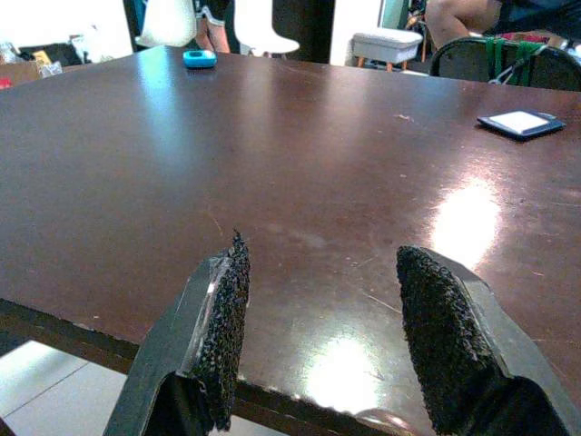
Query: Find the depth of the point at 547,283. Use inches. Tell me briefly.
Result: The camera is separated from the point at 547,283 by 8.8 inches.
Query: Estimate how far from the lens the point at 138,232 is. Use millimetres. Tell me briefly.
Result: The camera is separated from the point at 138,232 by 259 millimetres.
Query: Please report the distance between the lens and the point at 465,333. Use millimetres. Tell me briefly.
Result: Relative to the camera, the point at 465,333 sits at a depth of 74 millimetres.
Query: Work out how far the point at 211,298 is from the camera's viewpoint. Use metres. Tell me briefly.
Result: The depth of the point at 211,298 is 0.080 metres.
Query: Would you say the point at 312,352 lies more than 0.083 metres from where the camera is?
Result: Yes.
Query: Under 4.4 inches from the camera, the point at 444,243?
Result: No.
